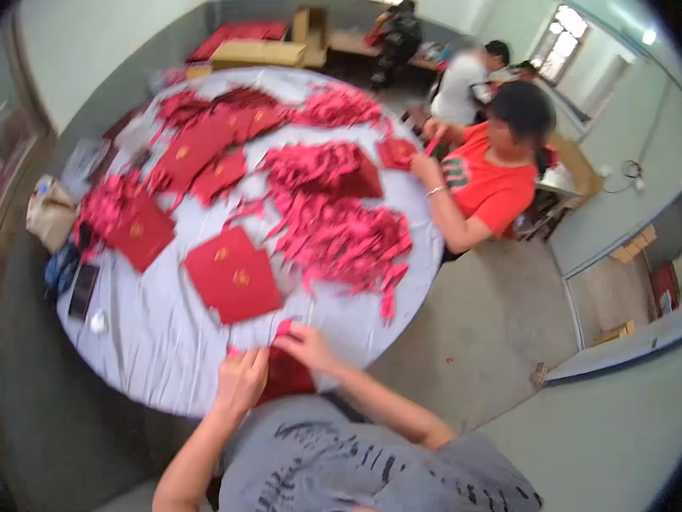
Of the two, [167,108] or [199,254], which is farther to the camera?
[167,108]

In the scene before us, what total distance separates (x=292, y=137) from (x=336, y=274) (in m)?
0.50

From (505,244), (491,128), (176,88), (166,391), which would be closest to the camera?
(166,391)

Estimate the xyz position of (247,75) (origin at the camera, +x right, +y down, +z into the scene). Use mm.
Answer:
(-424, -836, 950)

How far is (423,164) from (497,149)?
30.9cm

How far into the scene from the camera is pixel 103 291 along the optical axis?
1.472ft

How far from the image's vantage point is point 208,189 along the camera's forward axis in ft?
2.08

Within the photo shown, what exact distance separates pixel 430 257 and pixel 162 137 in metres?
0.96

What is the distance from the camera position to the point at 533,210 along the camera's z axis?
5.440 feet

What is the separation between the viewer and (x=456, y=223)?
704mm

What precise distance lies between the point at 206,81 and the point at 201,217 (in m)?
0.81

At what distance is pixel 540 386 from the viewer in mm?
1376

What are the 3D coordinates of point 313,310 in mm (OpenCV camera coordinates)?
(-59, 118, 559)

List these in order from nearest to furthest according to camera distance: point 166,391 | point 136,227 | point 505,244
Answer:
point 166,391 → point 136,227 → point 505,244

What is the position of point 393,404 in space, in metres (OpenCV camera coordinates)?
(0.086, 0.234, 0.363)

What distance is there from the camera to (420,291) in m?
0.62

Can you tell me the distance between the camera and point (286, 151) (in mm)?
687

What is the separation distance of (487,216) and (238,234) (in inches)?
28.46

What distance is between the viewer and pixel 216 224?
1.950ft

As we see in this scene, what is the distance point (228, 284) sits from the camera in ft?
1.65

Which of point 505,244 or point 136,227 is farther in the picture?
point 505,244

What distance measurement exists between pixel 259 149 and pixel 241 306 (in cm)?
50.2

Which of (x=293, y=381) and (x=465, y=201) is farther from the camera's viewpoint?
(x=465, y=201)
